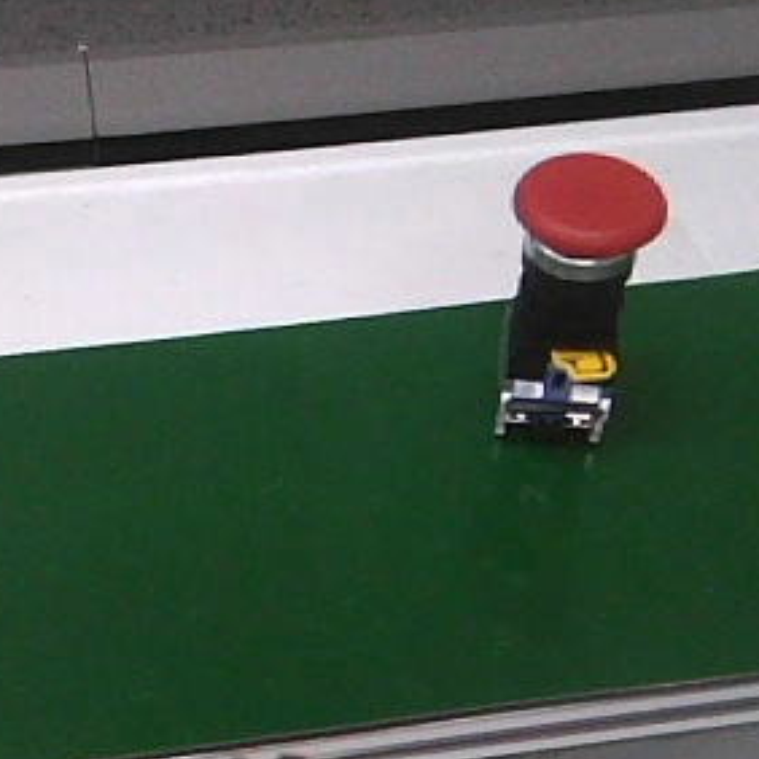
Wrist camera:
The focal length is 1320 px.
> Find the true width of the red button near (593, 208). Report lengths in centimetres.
~3.7 cm
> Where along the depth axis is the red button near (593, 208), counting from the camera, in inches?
~13.2 in
